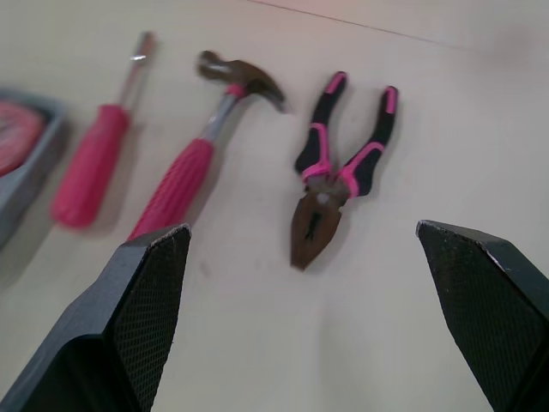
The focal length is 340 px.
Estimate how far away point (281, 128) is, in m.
0.23
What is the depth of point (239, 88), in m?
0.23
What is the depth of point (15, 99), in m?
0.22
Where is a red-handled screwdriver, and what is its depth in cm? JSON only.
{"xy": [77, 202], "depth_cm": 18.3}
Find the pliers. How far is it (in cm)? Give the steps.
Pixel: (328, 189)
Endpoints: (297, 160), (370, 186)
Size in the image = √((370 - 297)² + (186 - 160)²) = 77 px
Real size ≈ 4.7 cm
Depth = focal length × real size / size in the image = 340 × 4.7 / 77 = 20.8 cm
